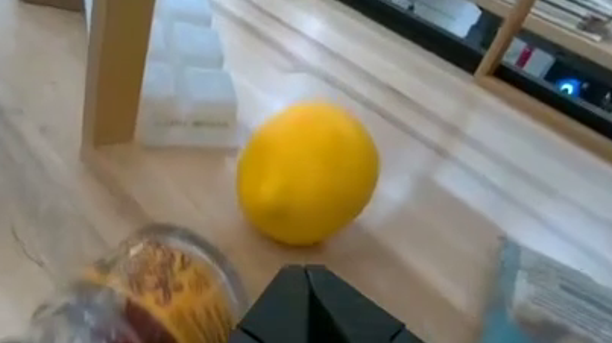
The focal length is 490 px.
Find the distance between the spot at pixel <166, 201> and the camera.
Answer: Its depth is about 0.193 m.
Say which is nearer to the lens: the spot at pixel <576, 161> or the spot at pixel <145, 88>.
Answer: It's the spot at pixel <145, 88>.
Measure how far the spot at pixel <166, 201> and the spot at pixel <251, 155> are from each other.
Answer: That's roughly 0.040 m.
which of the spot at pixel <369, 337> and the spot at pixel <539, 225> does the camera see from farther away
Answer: The spot at pixel <539, 225>, by depth.
